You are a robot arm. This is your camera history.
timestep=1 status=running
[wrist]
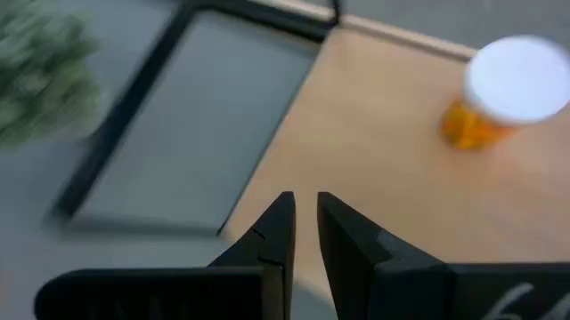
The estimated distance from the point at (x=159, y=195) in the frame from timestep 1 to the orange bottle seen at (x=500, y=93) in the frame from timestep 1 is 12 inches.
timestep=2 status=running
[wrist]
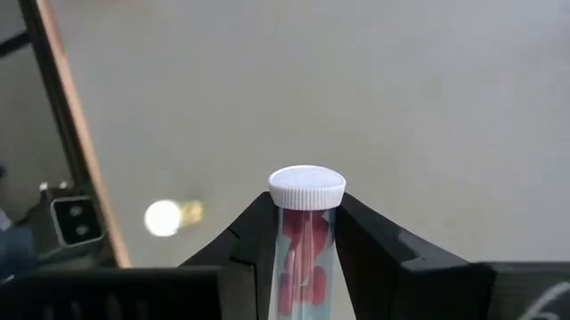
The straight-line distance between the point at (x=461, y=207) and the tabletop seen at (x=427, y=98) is 4 inches.
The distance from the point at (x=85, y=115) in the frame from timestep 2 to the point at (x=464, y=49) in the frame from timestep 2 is 15 inches.
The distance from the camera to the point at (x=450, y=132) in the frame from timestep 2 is 10 inches.
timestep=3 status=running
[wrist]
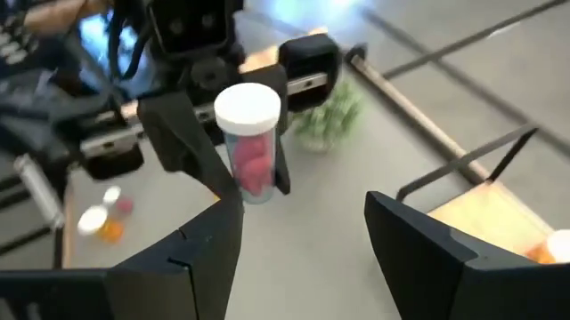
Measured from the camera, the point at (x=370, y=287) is 17 inches away.
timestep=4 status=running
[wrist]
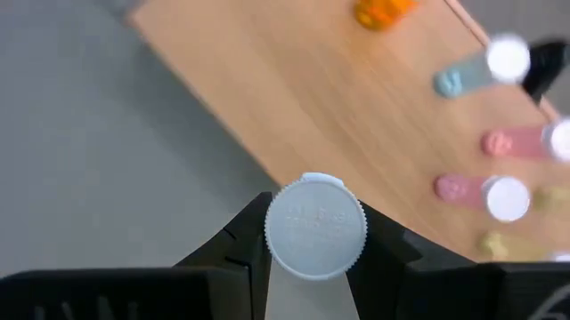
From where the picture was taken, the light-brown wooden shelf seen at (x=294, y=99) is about 9 inches away.
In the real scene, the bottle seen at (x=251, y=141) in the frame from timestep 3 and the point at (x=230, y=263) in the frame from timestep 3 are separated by 2 inches, point to point.
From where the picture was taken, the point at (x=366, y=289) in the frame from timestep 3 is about 17 inches away.
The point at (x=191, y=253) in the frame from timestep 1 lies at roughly 11 inches from the camera.
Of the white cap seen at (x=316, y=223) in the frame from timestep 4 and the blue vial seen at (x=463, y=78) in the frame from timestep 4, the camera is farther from the blue vial.
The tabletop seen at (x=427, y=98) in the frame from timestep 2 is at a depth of 10 inches.
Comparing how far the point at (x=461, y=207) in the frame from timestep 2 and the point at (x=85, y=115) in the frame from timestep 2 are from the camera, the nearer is the point at (x=461, y=207) in the frame from timestep 2.
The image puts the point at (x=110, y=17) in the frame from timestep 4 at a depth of 11 inches.
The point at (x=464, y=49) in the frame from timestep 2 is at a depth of 10 inches.
